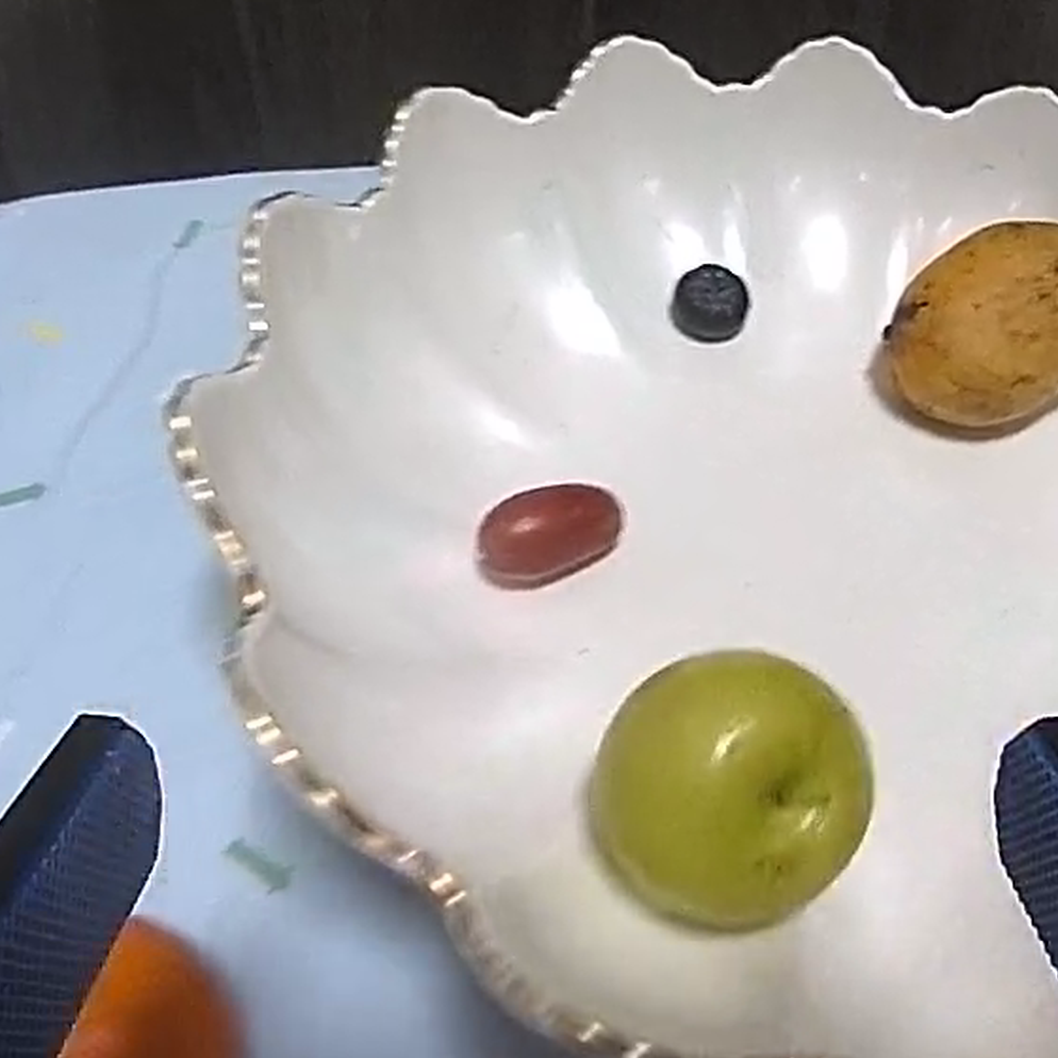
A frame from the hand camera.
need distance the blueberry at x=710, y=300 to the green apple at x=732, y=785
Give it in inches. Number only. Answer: 6.2
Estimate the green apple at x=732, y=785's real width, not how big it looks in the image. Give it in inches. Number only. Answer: 2.0
